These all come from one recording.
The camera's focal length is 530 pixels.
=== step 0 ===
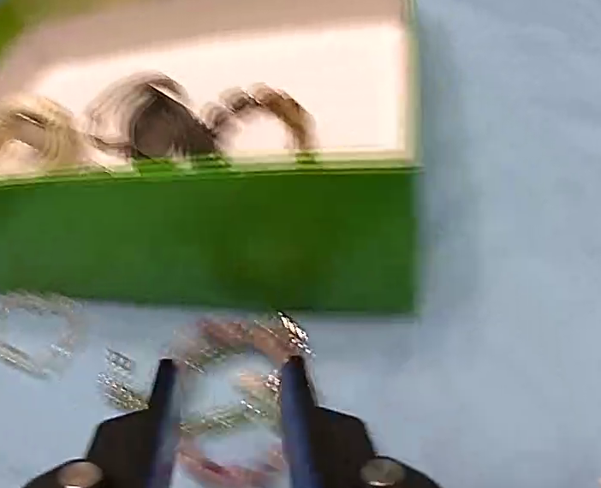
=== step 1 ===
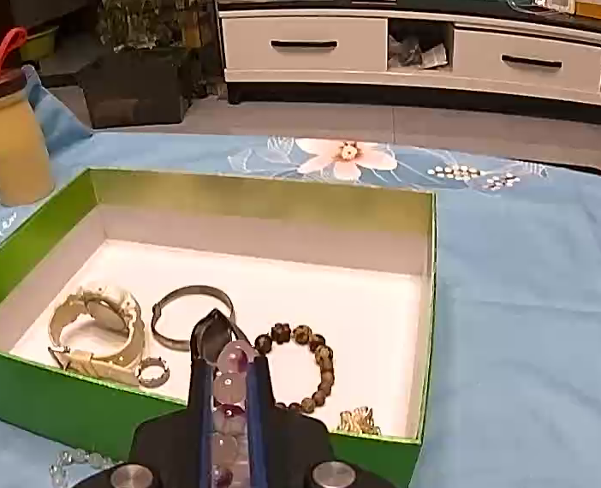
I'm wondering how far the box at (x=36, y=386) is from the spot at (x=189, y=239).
~20.6 centimeters
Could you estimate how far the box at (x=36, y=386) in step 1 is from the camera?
~23.7 centimeters
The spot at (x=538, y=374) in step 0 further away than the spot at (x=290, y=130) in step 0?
No
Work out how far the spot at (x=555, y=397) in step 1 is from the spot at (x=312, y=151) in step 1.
~37.7 centimeters
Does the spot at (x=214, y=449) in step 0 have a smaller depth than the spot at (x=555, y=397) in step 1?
Yes
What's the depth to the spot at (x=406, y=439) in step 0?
~15.3 centimeters
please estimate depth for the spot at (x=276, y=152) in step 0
~24.3 centimeters
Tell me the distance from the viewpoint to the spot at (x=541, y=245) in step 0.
~18.8 centimeters
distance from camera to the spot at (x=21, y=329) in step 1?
~33.7 centimeters
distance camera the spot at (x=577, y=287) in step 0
~17.4 centimeters
